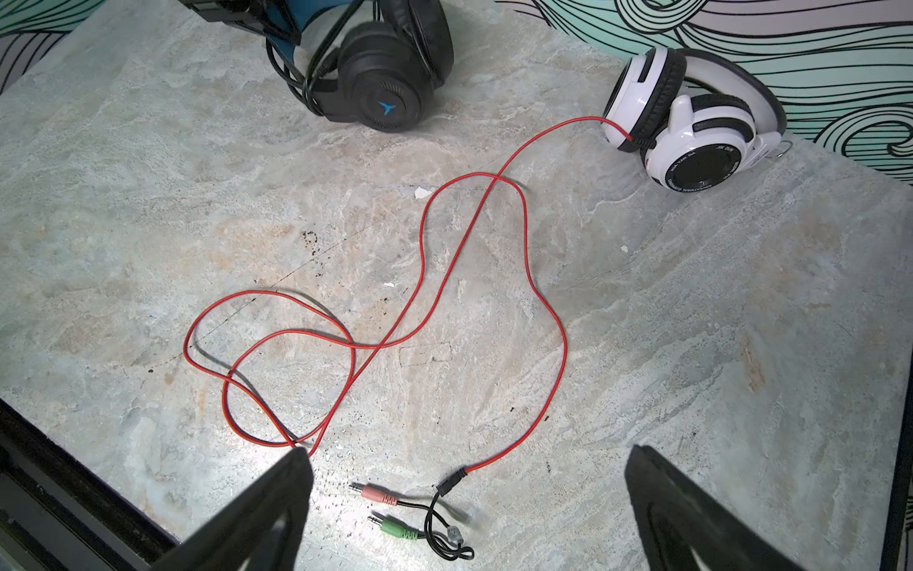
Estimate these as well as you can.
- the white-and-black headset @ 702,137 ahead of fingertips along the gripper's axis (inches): 10.9
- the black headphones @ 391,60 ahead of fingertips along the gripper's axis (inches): 12.6
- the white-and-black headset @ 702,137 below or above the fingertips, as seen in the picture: above
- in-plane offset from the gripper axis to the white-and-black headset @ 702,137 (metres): 0.231 to the right; 0.063 up
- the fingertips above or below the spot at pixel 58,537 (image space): above
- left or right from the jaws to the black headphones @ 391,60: left
